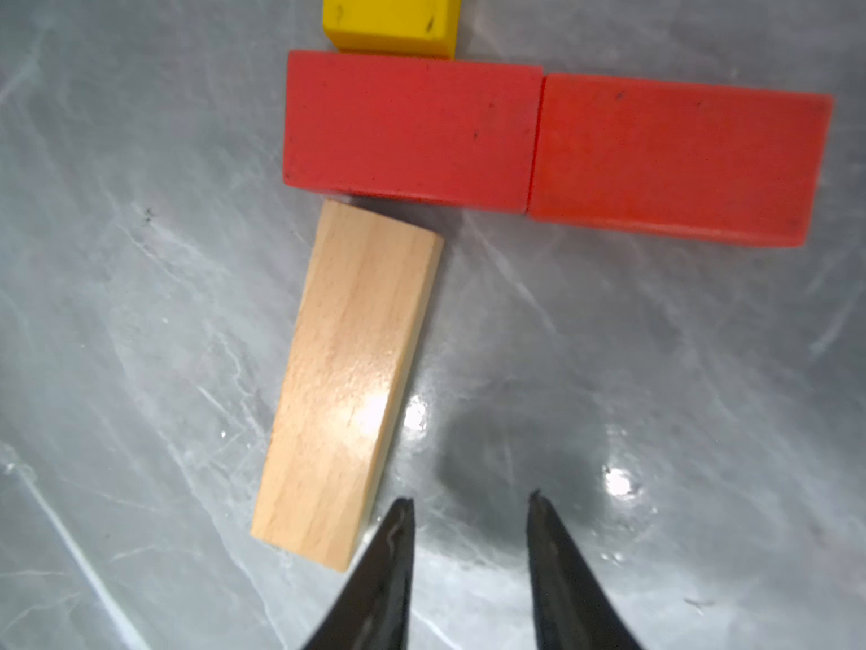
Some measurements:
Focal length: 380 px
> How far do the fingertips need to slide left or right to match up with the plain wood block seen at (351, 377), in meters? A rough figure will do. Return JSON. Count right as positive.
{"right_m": -0.03}
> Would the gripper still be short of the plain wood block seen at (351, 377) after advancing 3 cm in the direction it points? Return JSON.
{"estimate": false}
